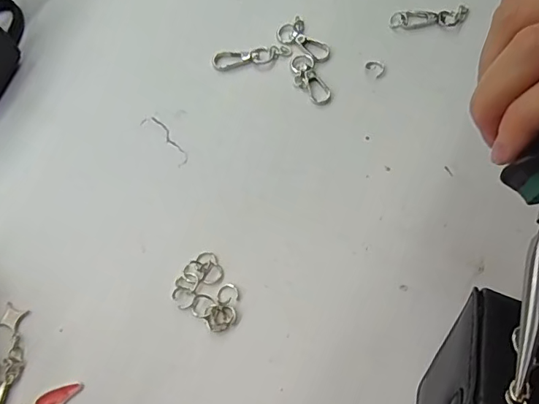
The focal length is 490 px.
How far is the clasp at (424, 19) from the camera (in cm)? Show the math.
Edges: (389, 22), (468, 15)
True size ≈ 5.4 cm
Size in pixels = √((468 − 389)² + (22 − 15)²) = 79 px
Distance = focal length × true size / size in pixels = 490 × 5.4 / 79 = 33.5 cm
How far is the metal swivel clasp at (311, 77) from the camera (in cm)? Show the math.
Edges: (295, 55), (322, 106)
True size ≈ 3.7 cm
Size in pixels = √((322 − 295)² + (106 − 55)²) = 58 px
Distance = focal length × true size / size in pixels = 490 × 3.7 / 58 = 31.3 cm
